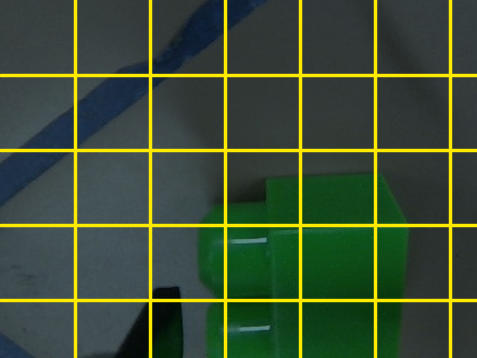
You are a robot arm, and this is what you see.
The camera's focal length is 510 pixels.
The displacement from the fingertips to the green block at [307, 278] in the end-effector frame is 1 centimeter left, 1 centimeter up and 2 centimeters back.
